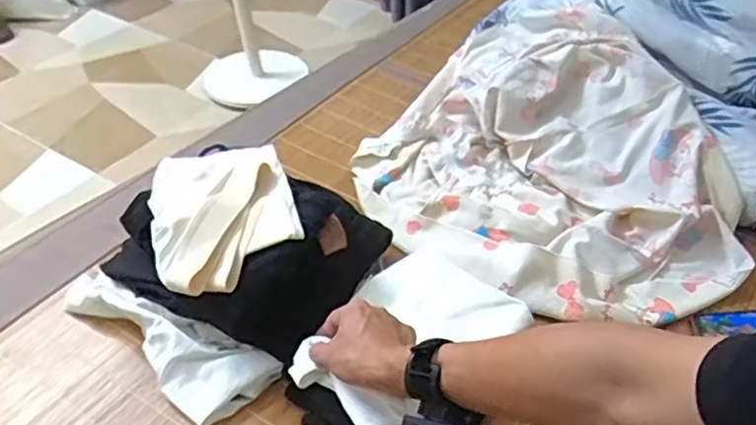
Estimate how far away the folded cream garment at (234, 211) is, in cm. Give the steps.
Edge pixels: (150, 225), (302, 225)
True size ≈ 16.3 cm
Size in the image = 302 - 150 = 152 px
Focal length ≈ 640 px
Depth = focal length * true size / size in the image = 640 * 16.3 / 152 = 68.6 cm
